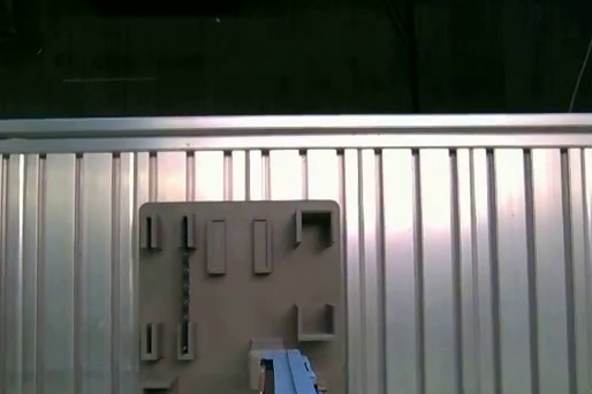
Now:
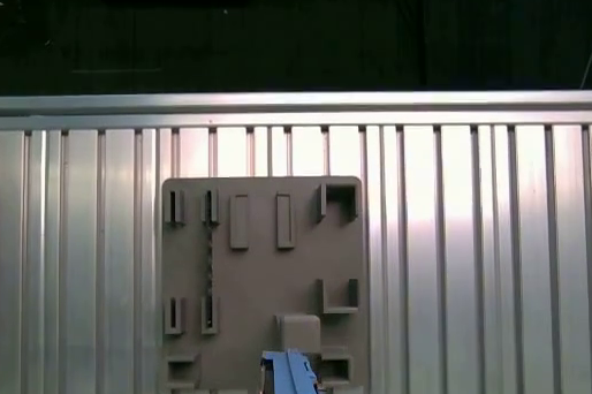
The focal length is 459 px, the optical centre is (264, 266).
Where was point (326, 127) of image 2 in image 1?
[304, 150]
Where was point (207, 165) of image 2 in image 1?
[185, 189]
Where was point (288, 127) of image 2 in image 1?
[266, 150]
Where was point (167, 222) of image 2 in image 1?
[143, 248]
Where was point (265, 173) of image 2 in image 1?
[242, 197]
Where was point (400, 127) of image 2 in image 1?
[378, 150]
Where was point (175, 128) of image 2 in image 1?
[153, 152]
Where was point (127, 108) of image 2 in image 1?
[105, 132]
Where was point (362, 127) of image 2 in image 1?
[340, 150]
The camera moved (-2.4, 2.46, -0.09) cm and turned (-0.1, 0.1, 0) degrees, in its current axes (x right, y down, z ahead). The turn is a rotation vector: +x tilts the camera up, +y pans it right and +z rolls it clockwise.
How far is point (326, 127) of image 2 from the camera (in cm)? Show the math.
Match in image 1: (304, 150)
Lens distortion: small
Corrected for the turn = (304, 150) rotated by (0.1, -0.1, 0) degrees = (303, 149)
Parallax in x = 303 - 326 = -23 px
Pixels from centre = 303 - 264 = 39 px
Depth = (focal length × move right - pixels from centre × move ahead) / parallax = (459 × (-2.4) - 39 × (-0.09)) / (-23) = (-1101.6 - (-3.51)) / (-23) = -1098.09 / (-23) = 47.7 cm
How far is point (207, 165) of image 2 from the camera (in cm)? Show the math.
Match in image 1: (185, 189)
Lens distortion: small
Corrected for the turn = (185, 189) rotated by (0.1, -0.1, 0) degrees = (184, 188)
Parallax in x = 184 - 207 = -23 px
Pixels from centre = 184 - 264 = -80 px
Depth = (focal length × move right - pixels from centre × move ahead) / parallax = (459 × (-2.4) - (-80) × (-0.09)) / (-23) = (-1101.6 - 7.2) / (-23) = -1108.8 / (-23) = 48.2 cm
